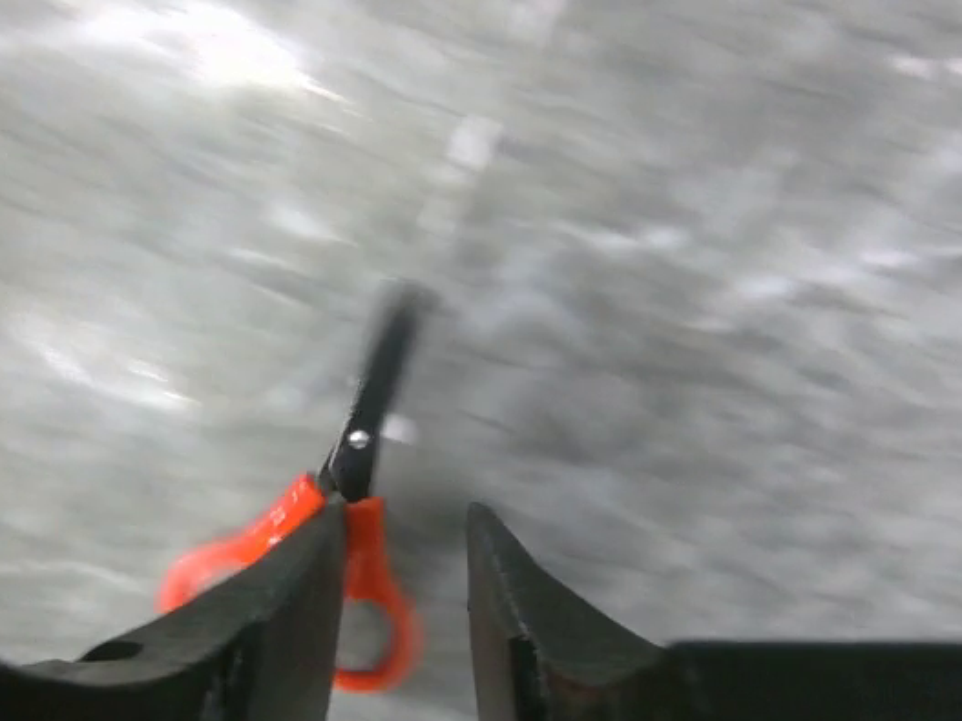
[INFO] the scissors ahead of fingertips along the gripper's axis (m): 0.006
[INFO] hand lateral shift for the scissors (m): left by 0.012
